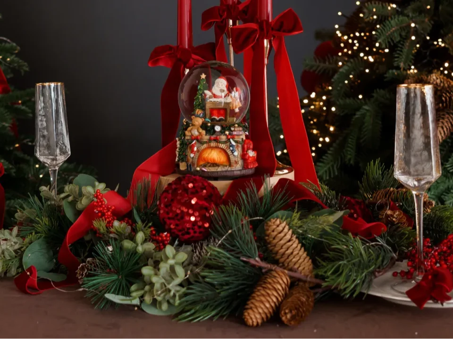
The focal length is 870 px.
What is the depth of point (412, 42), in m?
1.64
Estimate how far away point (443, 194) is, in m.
1.58
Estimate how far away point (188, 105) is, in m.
1.32
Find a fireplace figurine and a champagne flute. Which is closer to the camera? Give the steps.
Fireplace figurine: pixel (214, 123), depth ≈ 128.7 cm
Champagne flute: pixel (417, 150), depth ≈ 102.7 cm
Comparison: 102.7 < 128.7
Closer to the camera: champagne flute
